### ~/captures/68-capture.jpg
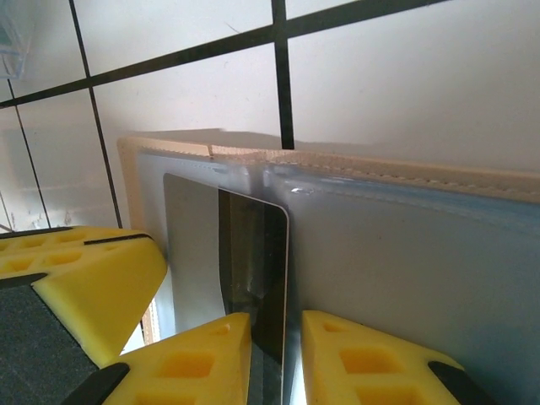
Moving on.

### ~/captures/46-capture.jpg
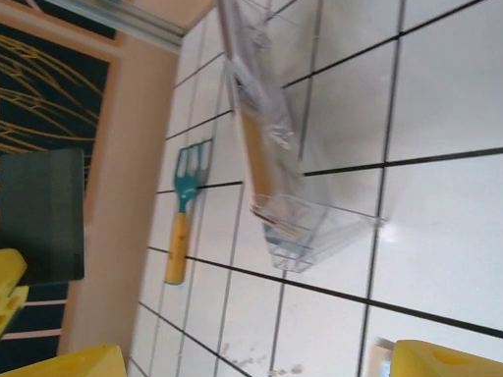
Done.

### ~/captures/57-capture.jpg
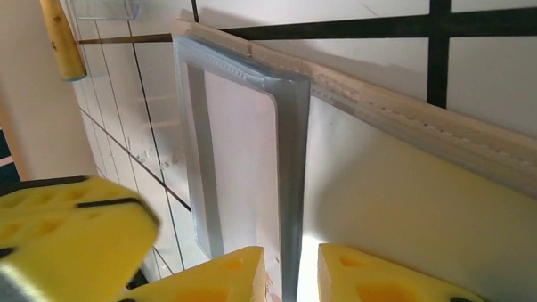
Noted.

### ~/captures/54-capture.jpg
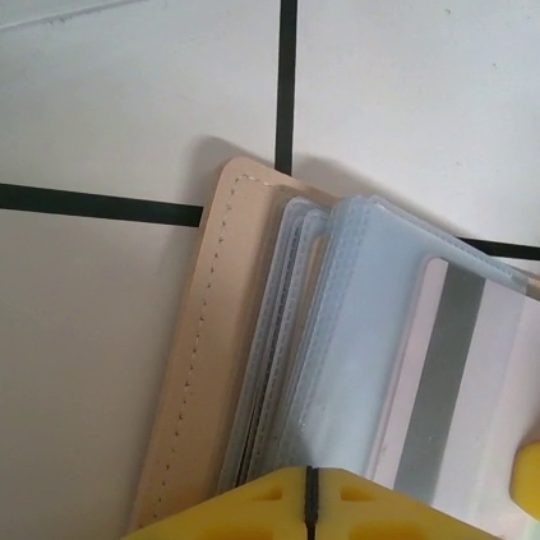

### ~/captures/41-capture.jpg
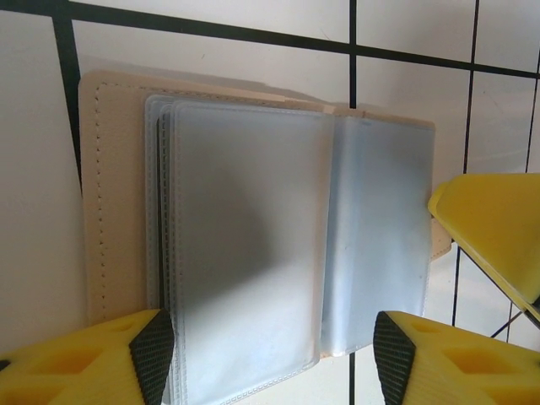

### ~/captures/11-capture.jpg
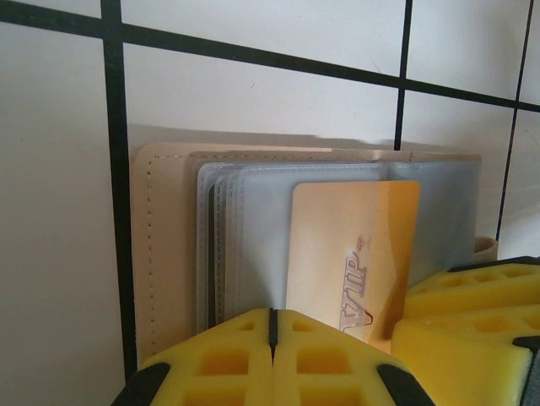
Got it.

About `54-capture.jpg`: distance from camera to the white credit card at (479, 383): 0.115 metres.
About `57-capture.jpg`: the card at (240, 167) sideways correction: Left: 0.017 metres.
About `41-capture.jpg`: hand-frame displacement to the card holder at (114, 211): Left: 0.043 metres, up: 0.031 metres, forward: 0.010 metres.
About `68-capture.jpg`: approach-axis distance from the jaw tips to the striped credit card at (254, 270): 0.010 metres.
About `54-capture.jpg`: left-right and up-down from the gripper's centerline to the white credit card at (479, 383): Right: 0.038 metres, up: 0.006 metres.
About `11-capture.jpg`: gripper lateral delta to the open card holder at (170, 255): Left: 0.026 metres.
